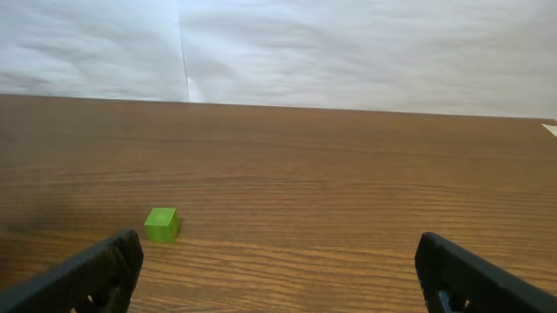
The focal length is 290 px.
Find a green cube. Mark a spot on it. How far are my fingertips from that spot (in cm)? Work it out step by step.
Where the fingertips would meet: pixel (278, 247), depth ≈ 9.9 cm
Green cube: pixel (163, 223), depth ≈ 29.7 cm
Ahead = object depth − fingertip depth = 29.7 − 9.9 = 19.8 cm
Right of the fingertips ≈ -12.0 cm
Down from the fingertips ≈ 3.7 cm
Distance = √(ahead² + right² + down²) = √(19.8² + (-12.0)² + 3.7²) = 23.4 cm
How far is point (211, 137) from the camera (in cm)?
51.5
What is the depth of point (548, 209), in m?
0.37
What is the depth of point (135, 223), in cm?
33.7
